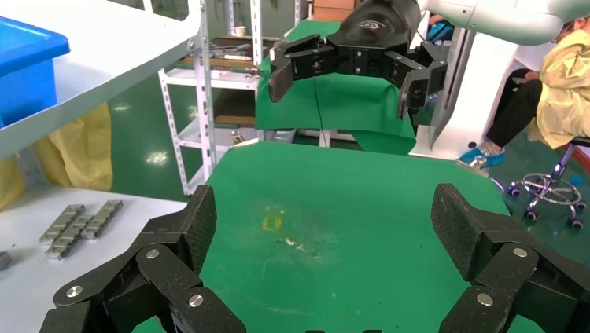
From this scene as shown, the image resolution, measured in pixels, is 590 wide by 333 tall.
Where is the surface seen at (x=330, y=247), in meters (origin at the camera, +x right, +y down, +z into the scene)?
(0.058, 0.133, 0.563)

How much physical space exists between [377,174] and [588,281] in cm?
67.1

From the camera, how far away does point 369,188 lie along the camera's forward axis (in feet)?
2.321

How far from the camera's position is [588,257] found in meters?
1.858

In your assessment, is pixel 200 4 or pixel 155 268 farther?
pixel 200 4

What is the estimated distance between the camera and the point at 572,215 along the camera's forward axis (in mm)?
2081

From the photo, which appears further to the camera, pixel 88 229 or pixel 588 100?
pixel 588 100

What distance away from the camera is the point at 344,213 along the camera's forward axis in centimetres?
63.6

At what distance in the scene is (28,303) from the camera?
0.574m

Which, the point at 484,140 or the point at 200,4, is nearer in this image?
the point at 200,4

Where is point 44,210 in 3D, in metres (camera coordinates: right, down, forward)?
(-0.564, 0.100, 0.768)

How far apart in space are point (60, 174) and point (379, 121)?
1.112 meters

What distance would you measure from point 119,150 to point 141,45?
2034 mm

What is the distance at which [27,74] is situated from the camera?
0.310m

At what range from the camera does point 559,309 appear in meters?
0.095

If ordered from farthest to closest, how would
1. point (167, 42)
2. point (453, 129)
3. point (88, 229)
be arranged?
1. point (453, 129)
2. point (88, 229)
3. point (167, 42)

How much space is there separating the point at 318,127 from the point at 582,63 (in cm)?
130.2

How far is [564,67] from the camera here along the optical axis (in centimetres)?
163.7

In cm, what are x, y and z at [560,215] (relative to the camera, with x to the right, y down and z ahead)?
(169.3, 31.4, 213.7)

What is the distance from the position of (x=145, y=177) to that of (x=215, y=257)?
1.729 meters

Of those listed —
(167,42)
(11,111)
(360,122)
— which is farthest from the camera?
(360,122)

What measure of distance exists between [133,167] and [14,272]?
5.298 feet

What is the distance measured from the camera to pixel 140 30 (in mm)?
557
